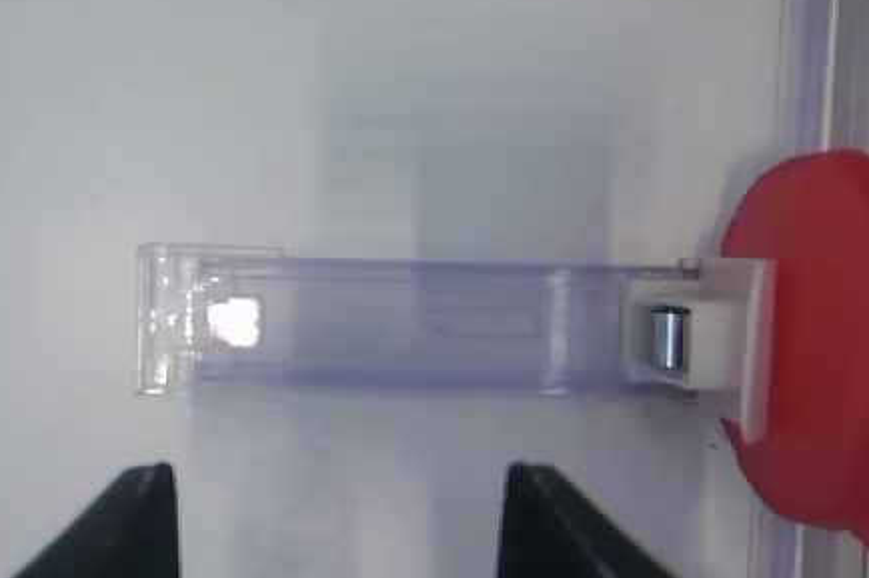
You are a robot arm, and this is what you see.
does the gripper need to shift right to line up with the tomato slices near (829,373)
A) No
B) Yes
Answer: B
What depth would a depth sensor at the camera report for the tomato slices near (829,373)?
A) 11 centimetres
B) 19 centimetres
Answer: B
